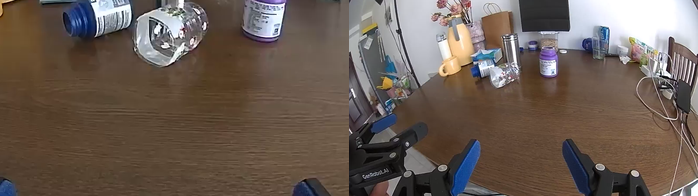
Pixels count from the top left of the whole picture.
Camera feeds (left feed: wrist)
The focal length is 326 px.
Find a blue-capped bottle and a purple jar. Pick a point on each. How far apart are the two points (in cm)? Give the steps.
Blue-capped bottle: at (99, 12), depth ≈ 45.9 cm
Purple jar: at (264, 7), depth ≈ 45.4 cm
Difference in the image plane ≈ 24.4 cm
Depth difference = 45.9 - 45.4 = 0.5 cm
Total distance = sqrt(difference in the image plane^2 + depth difference^2) = sqrt(24.4^2 + 0.5^2) = 24.4 cm
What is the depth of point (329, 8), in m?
0.632
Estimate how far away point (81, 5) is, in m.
0.459
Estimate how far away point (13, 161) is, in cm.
29.1
